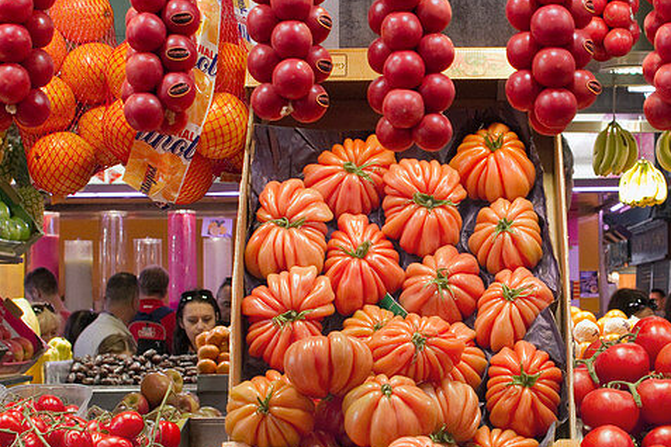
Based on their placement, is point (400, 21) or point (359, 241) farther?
point (359, 241)

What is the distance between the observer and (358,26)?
3.44m

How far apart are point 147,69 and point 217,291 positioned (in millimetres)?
7866

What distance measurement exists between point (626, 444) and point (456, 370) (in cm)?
48

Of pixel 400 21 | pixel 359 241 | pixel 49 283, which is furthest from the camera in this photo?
pixel 49 283

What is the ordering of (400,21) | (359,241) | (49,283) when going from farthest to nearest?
(49,283) → (359,241) → (400,21)

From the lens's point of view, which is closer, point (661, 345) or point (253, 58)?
point (253, 58)

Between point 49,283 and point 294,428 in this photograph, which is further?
point 49,283

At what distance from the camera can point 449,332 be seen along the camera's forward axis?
2469 millimetres

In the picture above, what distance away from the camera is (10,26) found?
2457 mm

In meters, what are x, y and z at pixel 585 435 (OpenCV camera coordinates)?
(0.65, 0.55, 2.58)

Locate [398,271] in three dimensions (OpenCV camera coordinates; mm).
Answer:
(169, 128, 2674)

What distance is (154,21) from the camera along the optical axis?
2378 mm

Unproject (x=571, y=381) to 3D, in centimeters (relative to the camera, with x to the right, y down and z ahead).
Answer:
(59, 40, 250)

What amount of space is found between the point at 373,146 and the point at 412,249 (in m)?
0.35

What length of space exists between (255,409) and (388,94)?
81 centimetres

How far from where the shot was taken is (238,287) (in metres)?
2.68

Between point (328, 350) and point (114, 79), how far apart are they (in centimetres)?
108

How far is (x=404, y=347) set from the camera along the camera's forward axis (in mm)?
2369

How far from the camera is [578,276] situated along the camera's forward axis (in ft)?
44.3

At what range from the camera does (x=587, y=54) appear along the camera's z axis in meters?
2.30

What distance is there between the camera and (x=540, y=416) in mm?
2430

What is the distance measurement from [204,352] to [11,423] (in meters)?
2.68
